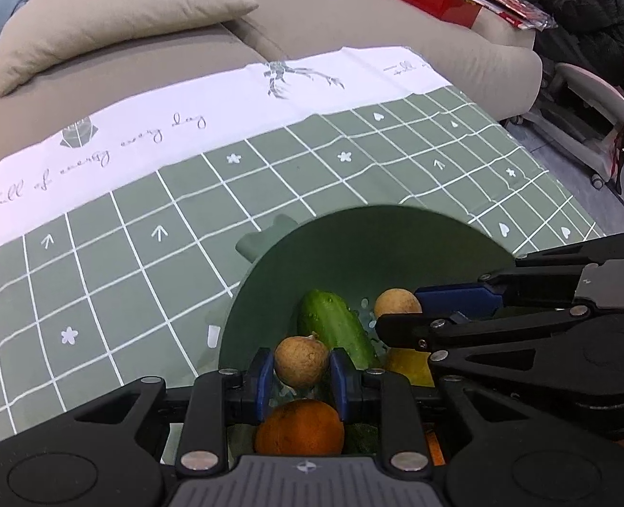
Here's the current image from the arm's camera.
Question: I'm trying to tell which is farther from the camera, the point at column 354, row 396 or the orange at pixel column 300, row 429. Reply in plain English.
Answer: Measured from the camera, the farther of the point at column 354, row 396 and the orange at pixel column 300, row 429 is the orange at pixel column 300, row 429.

Question: How far is the point at column 397, row 129 from me, looking through this camera? Reply in plain English.
Answer: The camera is separated from the point at column 397, row 129 by 0.394 m.

Question: Based on this photo, what's the distance between the point at column 103, row 407 and the orange at pixel column 300, row 429? Reply in plain English.
Answer: The distance separating the point at column 103, row 407 and the orange at pixel column 300, row 429 is roughly 0.095 m.

Question: What's the distance from my viewpoint to the point at column 151, row 159? Reply in plain English.
Answer: From the viewpoint of this photo, the point at column 151, row 159 is 0.315 m away.

Question: Is the point at column 361, row 408 out past 0.05 m from the camera? Reply YES or NO.
Answer: YES

Question: Does the point at column 413, row 64 appear closer to the camera than the point at column 393, row 343 in this picture? Reply YES or NO.
Answer: NO

Question: depth of the point at column 103, row 407
Reply in plain English.
Answer: The z-distance from the camera to the point at column 103, row 407 is 0.073 m.

Question: Tell me the distance between the point at column 151, row 159 and the point at column 397, row 129. Reply in plain English.
Answer: Measured point to point, the point at column 151, row 159 and the point at column 397, row 129 are 0.273 m apart.

